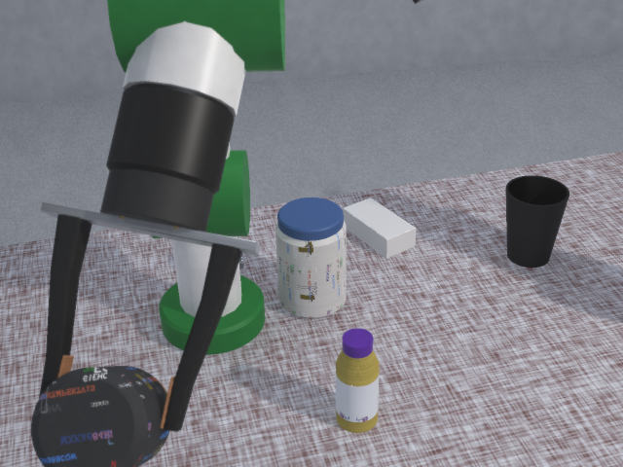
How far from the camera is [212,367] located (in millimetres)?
939

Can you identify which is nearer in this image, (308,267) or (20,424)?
(20,424)

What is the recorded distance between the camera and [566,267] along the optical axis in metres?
1.086

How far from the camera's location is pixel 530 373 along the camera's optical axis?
0.919m

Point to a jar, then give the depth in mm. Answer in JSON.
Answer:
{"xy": [99, 418], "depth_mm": 455}

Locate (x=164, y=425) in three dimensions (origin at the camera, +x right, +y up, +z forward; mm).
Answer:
(-86, -113, 492)

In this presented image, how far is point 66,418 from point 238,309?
1.694 ft

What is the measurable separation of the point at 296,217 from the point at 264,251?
182mm

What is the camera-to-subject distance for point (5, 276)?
109.6cm

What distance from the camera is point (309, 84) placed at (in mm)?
3399

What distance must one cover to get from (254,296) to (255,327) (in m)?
0.041

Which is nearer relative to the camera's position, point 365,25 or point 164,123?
point 164,123

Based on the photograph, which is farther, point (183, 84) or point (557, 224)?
point (557, 224)

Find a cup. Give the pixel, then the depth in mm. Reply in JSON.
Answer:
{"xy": [533, 220], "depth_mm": 1038}

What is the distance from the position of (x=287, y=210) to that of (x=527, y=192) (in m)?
0.333

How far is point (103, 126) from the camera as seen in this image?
310.1 centimetres

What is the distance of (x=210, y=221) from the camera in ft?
2.868

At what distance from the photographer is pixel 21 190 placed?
2713 mm

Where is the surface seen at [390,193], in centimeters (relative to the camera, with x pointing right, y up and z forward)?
(11.9, 6.1, 125.7)
